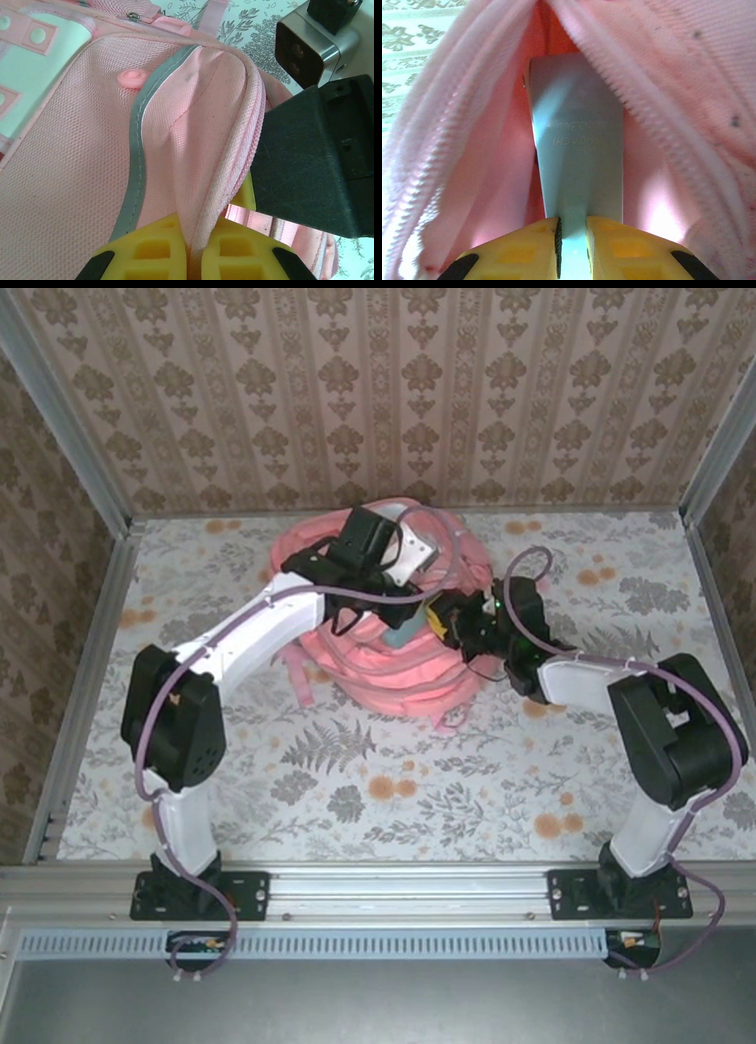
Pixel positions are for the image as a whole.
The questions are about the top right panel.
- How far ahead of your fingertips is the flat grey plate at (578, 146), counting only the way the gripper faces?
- 1.2 cm
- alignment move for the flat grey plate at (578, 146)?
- right: 0.2 cm, up: 3.1 cm
